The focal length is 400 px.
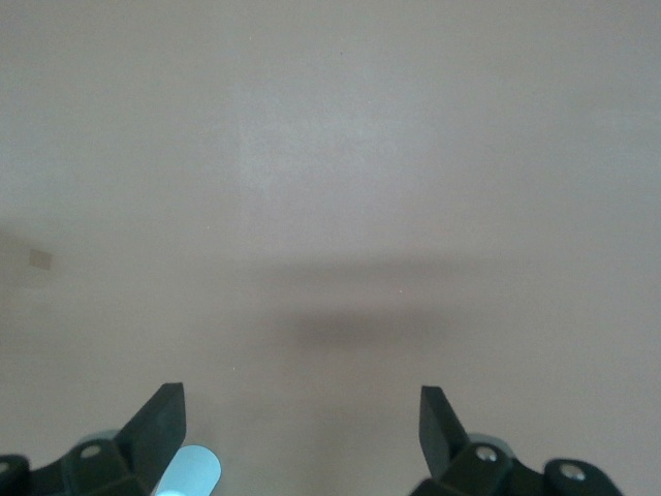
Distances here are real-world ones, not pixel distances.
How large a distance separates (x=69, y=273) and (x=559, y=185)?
66.6 cm

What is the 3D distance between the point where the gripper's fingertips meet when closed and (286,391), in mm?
426

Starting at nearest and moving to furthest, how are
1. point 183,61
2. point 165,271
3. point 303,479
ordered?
point 183,61 < point 165,271 < point 303,479

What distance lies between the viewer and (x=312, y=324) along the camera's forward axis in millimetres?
548

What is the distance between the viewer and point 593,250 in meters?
0.527

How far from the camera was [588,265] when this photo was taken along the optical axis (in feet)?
1.737

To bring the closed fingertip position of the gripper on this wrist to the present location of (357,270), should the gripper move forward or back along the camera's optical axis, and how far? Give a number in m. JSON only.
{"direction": "forward", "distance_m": 0.372}

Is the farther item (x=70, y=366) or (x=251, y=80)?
(x=70, y=366)

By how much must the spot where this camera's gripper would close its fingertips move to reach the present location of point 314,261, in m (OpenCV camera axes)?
(-0.014, -0.043, 0.372)

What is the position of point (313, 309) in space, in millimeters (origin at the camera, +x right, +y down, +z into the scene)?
(-27, 81, 545)

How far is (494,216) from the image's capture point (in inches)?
20.58

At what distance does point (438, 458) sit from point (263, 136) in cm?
45.9

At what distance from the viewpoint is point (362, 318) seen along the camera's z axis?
54.5 cm

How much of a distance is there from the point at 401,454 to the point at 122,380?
1.356 feet

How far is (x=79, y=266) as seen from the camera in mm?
542

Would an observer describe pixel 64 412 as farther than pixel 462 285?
Yes

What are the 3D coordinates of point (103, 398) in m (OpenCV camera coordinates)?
(-0.330, 0.214, 0.570)

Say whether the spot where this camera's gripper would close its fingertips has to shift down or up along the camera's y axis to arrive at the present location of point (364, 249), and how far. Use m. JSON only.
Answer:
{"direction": "up", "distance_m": 0.060}

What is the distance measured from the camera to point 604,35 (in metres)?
0.489

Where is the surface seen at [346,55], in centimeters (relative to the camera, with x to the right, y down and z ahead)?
(1.7, -24.3, 49.7)

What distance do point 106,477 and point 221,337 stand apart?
472 mm

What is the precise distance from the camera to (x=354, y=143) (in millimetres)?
512

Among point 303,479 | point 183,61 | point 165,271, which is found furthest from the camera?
point 303,479

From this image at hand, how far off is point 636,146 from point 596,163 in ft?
0.176

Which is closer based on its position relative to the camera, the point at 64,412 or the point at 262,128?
the point at 262,128

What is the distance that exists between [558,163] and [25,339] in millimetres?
764

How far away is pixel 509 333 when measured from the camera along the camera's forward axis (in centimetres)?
54.5
